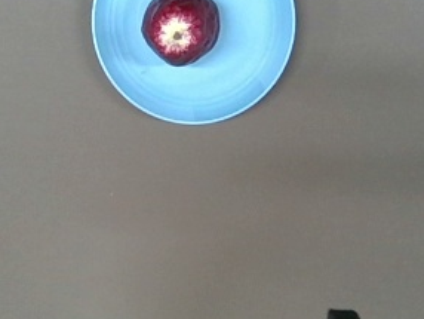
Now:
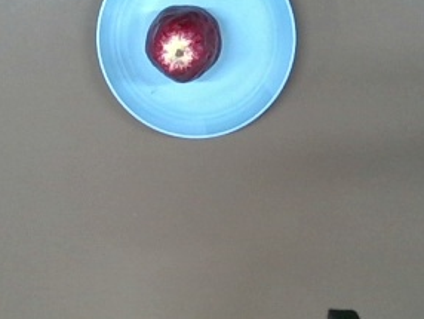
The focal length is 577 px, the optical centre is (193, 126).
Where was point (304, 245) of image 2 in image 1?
[279, 241]
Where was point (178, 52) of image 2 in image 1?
[176, 35]
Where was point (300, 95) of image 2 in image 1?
[291, 91]
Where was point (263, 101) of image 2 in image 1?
[254, 93]
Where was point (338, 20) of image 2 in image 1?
[338, 19]
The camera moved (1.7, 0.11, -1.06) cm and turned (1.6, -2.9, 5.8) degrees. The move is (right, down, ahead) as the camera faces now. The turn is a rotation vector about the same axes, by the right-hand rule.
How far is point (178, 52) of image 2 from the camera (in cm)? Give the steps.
In image 1: (176, 35)
Lens distortion: small
Corrected for the turn = (176, 35) rotated by (-1.6, 2.9, -5.8) degrees = (197, 52)
Disparity in x = 197 − 178 = 19 px
Pixels from centre = 197 − 193 = 4 px
Depth = (focal length × move right − pixels from centre × move ahead) / disparity = (577 × 1.7 − 4 × (-1.06)) / 19 = (980.9 − (-4.24)) / 19 = 985.14 / 19 = 51.8 cm
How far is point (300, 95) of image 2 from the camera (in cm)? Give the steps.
In image 1: (291, 91)
Lens distortion: small
Corrected for the turn = (291, 91) rotated by (-1.6, 2.9, -5.8) degrees = (318, 96)
Disparity in x = 318 − 300 = 18 px
Pixels from centre = 318 − 193 = 125 px
Depth = (focal length × move right − pixels from centre × move ahead) / disparity = (577 × 1.7 − 125 × (-1.06)) / 18 = (980.9 − (-132.5)) / 18 = 1113.4 / 18 = 61.9 cm
